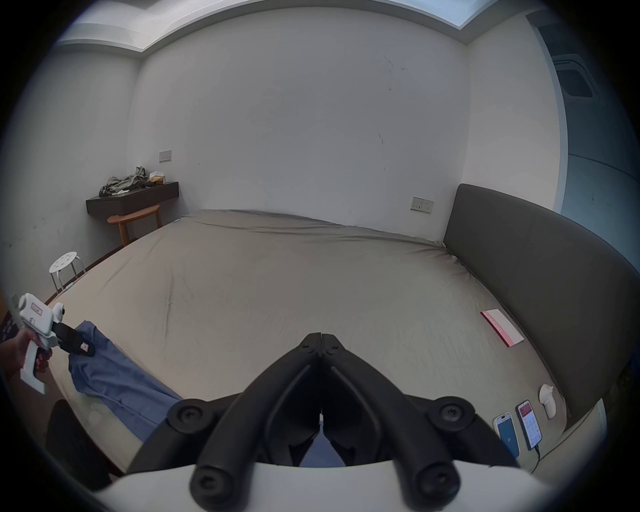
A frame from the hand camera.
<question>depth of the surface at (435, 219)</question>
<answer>Roughly 126.9 cm.</answer>
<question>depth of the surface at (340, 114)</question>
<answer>Roughly 102.1 cm.</answer>
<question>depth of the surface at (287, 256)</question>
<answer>Roughly 82.6 cm.</answer>
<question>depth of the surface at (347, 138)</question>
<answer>Roughly 109.1 cm.</answer>
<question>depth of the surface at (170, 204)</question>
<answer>Roughly 139.0 cm.</answer>
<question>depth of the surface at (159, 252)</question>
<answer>Roughly 69.4 cm.</answer>
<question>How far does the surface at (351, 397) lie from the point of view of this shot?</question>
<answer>6.3 cm.</answer>
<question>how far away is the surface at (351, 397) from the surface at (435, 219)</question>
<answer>Estimated: 153.2 cm.</answer>
